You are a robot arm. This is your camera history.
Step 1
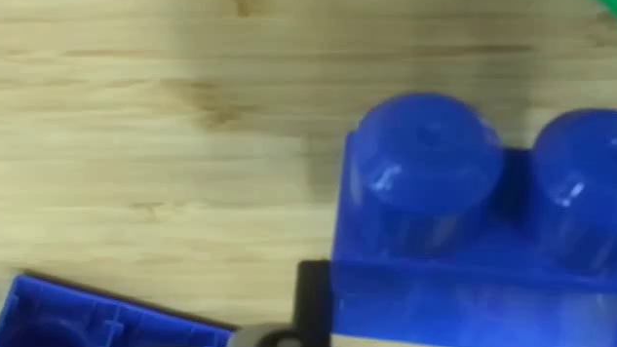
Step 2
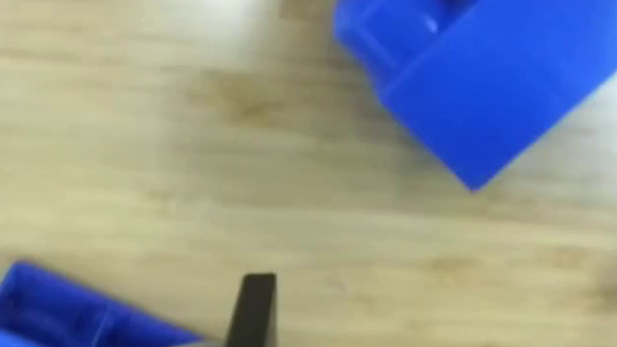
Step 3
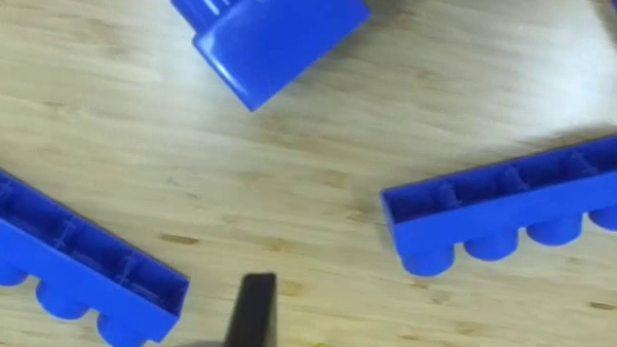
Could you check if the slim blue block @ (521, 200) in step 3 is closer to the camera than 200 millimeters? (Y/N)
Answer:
N
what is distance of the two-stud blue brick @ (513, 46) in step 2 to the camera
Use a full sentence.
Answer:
The two-stud blue brick @ (513, 46) in step 2 appears at a camera distance of 163 millimeters.
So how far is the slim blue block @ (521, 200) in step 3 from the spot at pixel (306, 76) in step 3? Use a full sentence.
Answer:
The spot at pixel (306, 76) in step 3 lies at a distance from the slim blue block @ (521, 200) in step 3 of about 112 millimeters.
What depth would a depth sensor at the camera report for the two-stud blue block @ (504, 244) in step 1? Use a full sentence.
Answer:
Relative to the camera, the two-stud blue block @ (504, 244) in step 1 sits at a depth of 130 millimeters.
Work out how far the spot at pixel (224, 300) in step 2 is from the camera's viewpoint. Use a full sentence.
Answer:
Judging by eye, the spot at pixel (224, 300) in step 2 is 235 millimeters from the camera.
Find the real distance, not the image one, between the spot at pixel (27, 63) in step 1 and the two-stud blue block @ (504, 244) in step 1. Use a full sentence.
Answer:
Taking depth into account, the spot at pixel (27, 63) in step 1 and the two-stud blue block @ (504, 244) in step 1 are 121 millimeters apart.
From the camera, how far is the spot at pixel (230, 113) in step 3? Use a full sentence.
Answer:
The distance between the camera and the spot at pixel (230, 113) in step 3 comes out to 332 millimeters.
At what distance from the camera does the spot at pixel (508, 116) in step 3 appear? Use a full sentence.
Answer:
The camera sees the spot at pixel (508, 116) in step 3 at a depth of 339 millimeters.
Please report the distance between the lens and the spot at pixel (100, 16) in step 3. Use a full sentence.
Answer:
The distance between the lens and the spot at pixel (100, 16) in step 3 is 314 millimeters.
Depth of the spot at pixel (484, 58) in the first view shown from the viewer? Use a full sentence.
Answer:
Relative to the camera, the spot at pixel (484, 58) in the first view shown sits at a depth of 171 millimeters.
